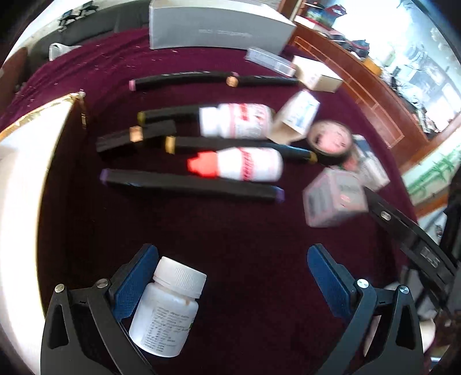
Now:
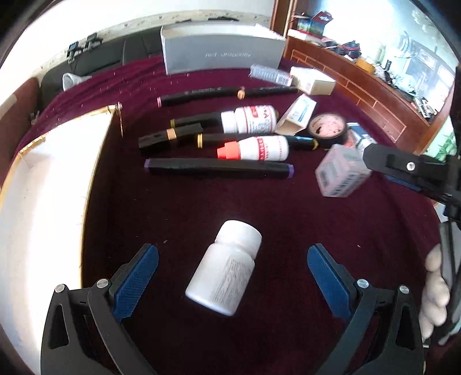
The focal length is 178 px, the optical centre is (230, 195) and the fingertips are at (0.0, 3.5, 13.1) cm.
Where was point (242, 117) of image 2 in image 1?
[228, 117]
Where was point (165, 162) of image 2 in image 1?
[125, 175]
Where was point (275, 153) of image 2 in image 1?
[264, 172]
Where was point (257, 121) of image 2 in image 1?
[246, 125]
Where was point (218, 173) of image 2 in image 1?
[189, 193]
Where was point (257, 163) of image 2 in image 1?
[238, 185]
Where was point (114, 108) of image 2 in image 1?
[76, 95]
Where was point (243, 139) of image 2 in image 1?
[224, 150]
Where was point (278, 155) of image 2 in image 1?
[266, 174]
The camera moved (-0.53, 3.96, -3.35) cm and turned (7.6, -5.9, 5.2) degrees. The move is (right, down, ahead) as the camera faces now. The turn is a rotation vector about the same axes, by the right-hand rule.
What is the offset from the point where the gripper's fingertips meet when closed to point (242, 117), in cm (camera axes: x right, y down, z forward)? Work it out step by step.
Match in image 1: (228, 117)
Lens distortion: too large to triangulate
Depth ≈ 18.4 cm
Right of the camera ≈ 1.3 cm
Down from the camera ≈ -8.7 cm
Offset = (right, down, depth) − fingertips = (1.3, -8.7, 18.4) − (0.0, 3.5, 13.1) = (1.3, -12.2, 5.3) cm
Between the fingers? no
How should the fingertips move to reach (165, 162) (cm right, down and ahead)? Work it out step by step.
Match in image 1: (125, 175)
Lens distortion: large, but it has little effect on this depth
Corrected for the turn = (125, 175) rotated by (-7.6, 5.9, -5.2) degrees = (148, 207)
Parallax in y = 207 − 162 = 45 px
Pixels from centre = 207 − 195 = 12 px
Depth = (focal length × move down − pixels from centre × move ahead) / parallax = (178 × 3.96 − 12 × (-3.35)) / 45 = (704.88 − (-40.2)) / 45 = 745.08 / 45 = 16.6 cm
Right of the camera ≈ -6.5 cm
Down from the camera ≈ -3.3 cm
Offset = (right, down, depth) − fingertips = (-6.5, -3.3, 16.6) − (0.0, 3.5, 13.1) = (-6.5, -6.8, 3.5) cm
Between the fingers? no
